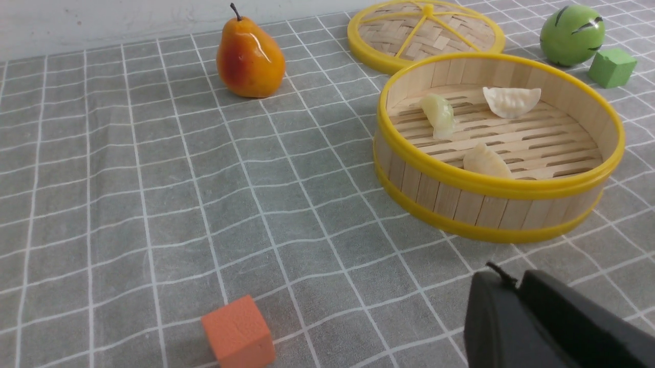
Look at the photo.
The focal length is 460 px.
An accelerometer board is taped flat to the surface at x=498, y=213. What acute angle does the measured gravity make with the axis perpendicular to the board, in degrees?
86
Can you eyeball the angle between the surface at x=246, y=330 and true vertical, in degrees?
89
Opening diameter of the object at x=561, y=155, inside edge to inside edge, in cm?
20.5
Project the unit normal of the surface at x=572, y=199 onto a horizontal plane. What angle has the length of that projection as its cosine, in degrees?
1
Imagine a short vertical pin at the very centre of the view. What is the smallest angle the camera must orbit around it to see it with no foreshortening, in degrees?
42
